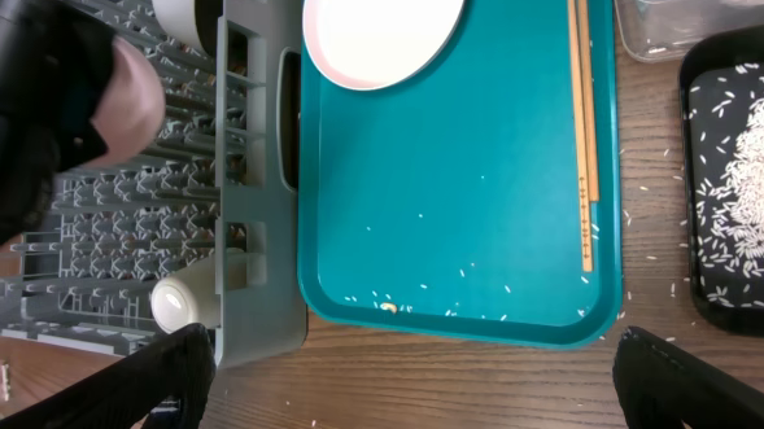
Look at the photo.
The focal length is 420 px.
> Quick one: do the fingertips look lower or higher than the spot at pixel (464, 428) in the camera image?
In the camera image, the fingertips appear higher than the spot at pixel (464, 428).
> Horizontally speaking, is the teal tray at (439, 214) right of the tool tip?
yes
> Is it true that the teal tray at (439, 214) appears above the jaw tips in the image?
Yes.
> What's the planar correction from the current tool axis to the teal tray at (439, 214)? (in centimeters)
It's 2.3cm right and 10.5cm down.
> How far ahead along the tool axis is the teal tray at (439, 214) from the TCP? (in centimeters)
Looks like 26.9cm.
